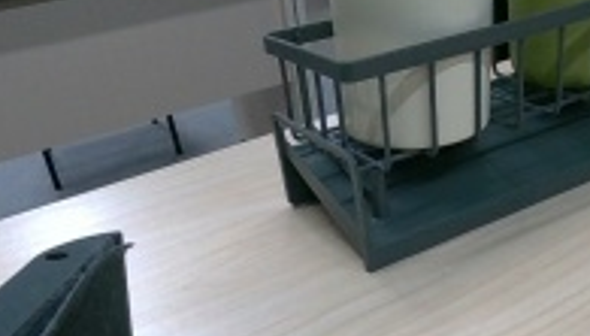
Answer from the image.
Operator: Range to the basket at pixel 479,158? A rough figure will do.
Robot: Estimated at 37 cm.
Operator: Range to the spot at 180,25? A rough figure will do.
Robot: Estimated at 161 cm.
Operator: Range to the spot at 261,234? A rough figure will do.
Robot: Estimated at 37 cm.
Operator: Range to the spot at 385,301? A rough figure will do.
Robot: Estimated at 30 cm.
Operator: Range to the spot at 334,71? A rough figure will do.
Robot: Estimated at 29 cm.
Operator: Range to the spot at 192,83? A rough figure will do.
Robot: Estimated at 166 cm.
